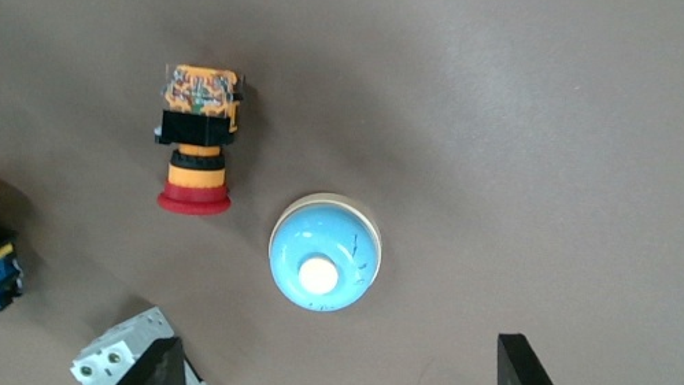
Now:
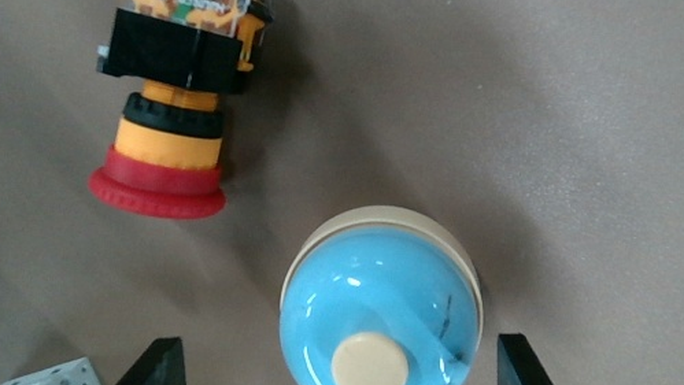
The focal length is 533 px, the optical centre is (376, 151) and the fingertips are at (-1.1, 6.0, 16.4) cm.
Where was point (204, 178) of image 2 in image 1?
[218, 192]
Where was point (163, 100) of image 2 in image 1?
[192, 153]
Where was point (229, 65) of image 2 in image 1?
[225, 131]
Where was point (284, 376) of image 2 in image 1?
[275, 294]
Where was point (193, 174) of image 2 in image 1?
[212, 190]
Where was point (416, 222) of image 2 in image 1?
[336, 199]
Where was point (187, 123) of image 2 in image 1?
[206, 164]
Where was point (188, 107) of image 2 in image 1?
[206, 155]
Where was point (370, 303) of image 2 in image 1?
[315, 244]
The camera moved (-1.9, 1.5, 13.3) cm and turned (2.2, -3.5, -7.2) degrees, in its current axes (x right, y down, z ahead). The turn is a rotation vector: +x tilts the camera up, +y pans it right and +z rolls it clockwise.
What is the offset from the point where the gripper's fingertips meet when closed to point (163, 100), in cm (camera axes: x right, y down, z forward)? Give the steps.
Match in image 1: (192, 153)
Lens distortion: small
Corrected for the turn = (192, 153) rotated by (-2.2, 3.5, 7.2) degrees = (228, 153)
Shift in x = 228 − 163 = 65 px
Pixels from centre = 228 − 376 = -148 px
Depth = (focal length × move right − pixels from centre × move ahead) ÷ shift = (533 × (-1.9) − (-148) × 13.3) ÷ 65 = (-1012.7 − (-1968.4)) ÷ 65 = 955.7 ÷ 65 = 14.7 cm
Right of the camera = (x − centre x) × depth ÷ focal length = (163 − 376) × 14.7 ÷ 533 = -5.9 cm
Down from the camera = (y − centre y) × depth ÷ focal length = (100 − 151) × 14.7 ÷ 533 = -1.4 cm
Offset = (right, down, depth) − fingertips = (-5.9, -1.4, 14.7) − (-1.1, 6.0, 16.4) = (-4.8, -7.4, -1.7) cm
Between the fingers? no
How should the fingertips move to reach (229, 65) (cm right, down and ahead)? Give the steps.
Match in image 1: (225, 131)
Lens distortion: small
Corrected for the turn = (225, 131) rotated by (-2.2, 3.5, 7.2) degrees = (262, 135)
Shift in y = 135 − 65 = 70 px
Pixels from centre = 135 − 151 = -16 px
Depth = (focal length × move down − pixels from centre × move ahead) ÷ shift = (533 × 1.5 − (-16) × 13.3) ÷ 70 = (799.5 − (-212.8)) ÷ 70 = 1012.3 ÷ 70 = 14.5 cm
Right of the camera = (x − centre x) × depth ÷ focal length = (229 − 376) × 14.5 ÷ 533 = -4.0 cm
Down from the camera = (y − centre y) × depth ÷ focal length = (65 − 151) × 14.5 ÷ 533 = -2.3 cm
Offset = (right, down, depth) − fingertips = (-4.0, -2.3, 14.5) − (-1.1, 6.0, 16.4) = (-2.9, -8.3, -1.9) cm
Between the fingers? no
